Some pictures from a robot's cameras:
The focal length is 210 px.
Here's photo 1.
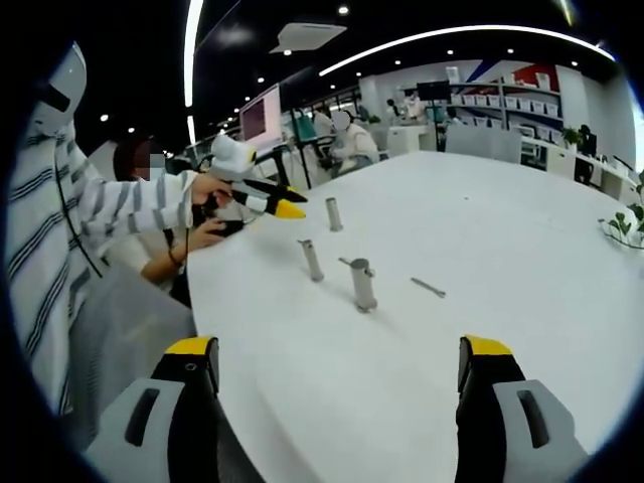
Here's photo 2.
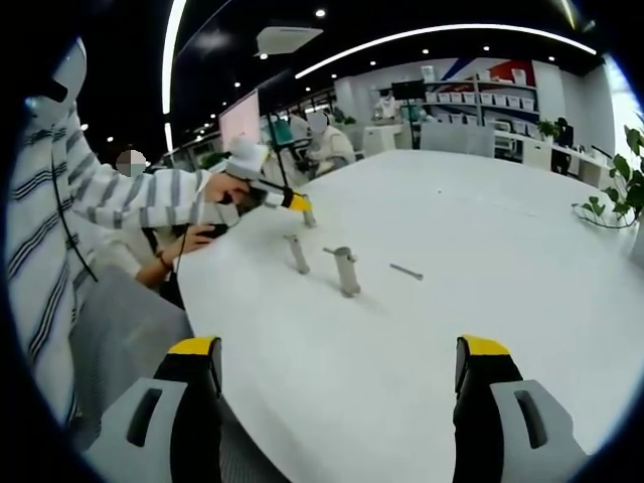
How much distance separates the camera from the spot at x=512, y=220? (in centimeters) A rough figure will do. approximately 32 centimeters
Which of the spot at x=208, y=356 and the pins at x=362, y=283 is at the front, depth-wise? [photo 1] the spot at x=208, y=356
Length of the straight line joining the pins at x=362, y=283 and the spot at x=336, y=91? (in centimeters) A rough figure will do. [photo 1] approximately 628 centimeters
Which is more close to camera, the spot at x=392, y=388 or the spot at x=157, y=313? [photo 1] the spot at x=392, y=388
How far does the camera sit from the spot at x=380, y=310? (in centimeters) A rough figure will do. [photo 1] approximately 24 centimeters
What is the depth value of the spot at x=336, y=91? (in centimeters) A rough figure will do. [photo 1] approximately 478 centimeters
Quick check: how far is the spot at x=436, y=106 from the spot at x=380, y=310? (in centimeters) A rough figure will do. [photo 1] approximately 407 centimeters
